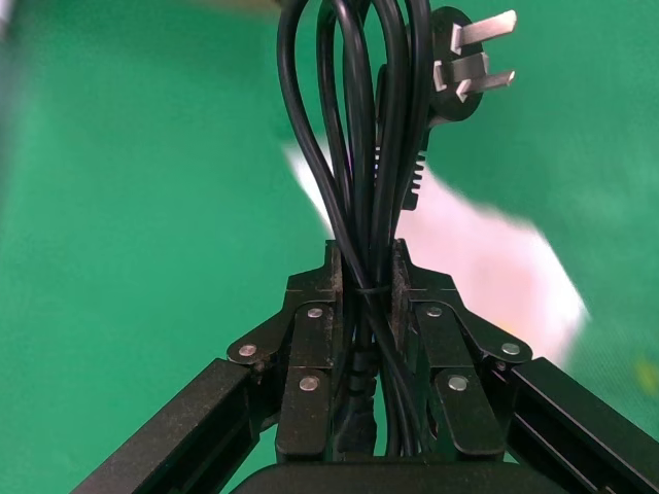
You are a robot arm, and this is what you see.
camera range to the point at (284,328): 12 cm
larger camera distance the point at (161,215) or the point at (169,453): the point at (161,215)
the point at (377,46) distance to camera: 24 cm
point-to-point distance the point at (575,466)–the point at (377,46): 22 cm
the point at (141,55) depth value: 29 cm
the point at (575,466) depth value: 9 cm
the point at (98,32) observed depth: 30 cm
